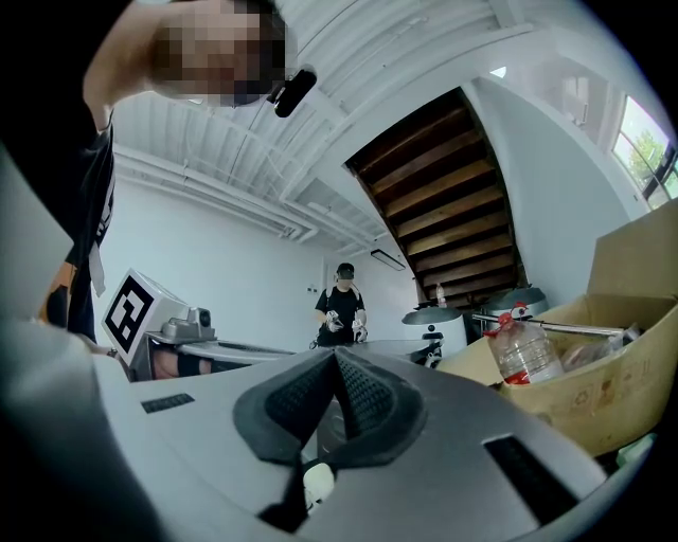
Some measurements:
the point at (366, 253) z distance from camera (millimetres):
3440
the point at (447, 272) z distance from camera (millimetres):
1828
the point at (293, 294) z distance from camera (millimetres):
2210
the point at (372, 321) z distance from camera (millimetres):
2977
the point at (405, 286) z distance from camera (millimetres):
4277
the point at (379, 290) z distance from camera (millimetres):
3414
